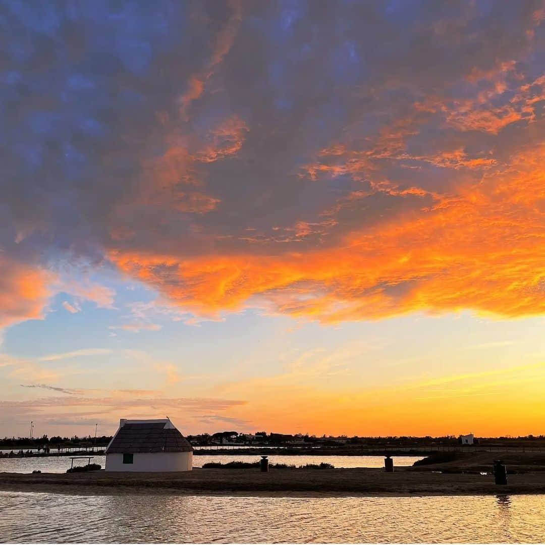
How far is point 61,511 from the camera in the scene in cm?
2406

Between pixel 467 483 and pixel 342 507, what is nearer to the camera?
pixel 342 507

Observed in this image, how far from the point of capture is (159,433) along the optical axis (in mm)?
50625

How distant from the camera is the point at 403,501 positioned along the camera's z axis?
26.5 metres

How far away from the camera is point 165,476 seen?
42.7 metres

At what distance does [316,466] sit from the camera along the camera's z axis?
55188mm

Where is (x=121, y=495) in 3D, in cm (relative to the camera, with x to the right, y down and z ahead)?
(-859, 1266, 3022)

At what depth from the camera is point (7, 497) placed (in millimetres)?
30094

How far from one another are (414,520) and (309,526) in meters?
4.27

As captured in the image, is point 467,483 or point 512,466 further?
point 512,466

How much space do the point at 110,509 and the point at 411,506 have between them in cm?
1388

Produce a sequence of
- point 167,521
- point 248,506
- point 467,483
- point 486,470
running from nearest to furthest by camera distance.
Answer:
point 167,521 < point 248,506 < point 467,483 < point 486,470

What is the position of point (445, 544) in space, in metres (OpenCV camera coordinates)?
(5.41, 8.53, 16.66)

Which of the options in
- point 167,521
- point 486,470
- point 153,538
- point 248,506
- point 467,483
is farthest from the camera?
point 486,470

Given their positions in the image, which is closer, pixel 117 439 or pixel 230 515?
pixel 230 515

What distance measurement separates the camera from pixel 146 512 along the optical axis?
2358 cm

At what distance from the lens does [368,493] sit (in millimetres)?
29781

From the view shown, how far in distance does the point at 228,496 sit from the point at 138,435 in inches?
937

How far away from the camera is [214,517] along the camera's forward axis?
22.2 meters

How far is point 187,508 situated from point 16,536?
8448mm

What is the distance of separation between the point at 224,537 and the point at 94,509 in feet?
31.8

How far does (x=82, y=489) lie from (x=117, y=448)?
51.6 feet

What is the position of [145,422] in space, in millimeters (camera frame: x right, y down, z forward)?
(-12669, 14986, 53094)
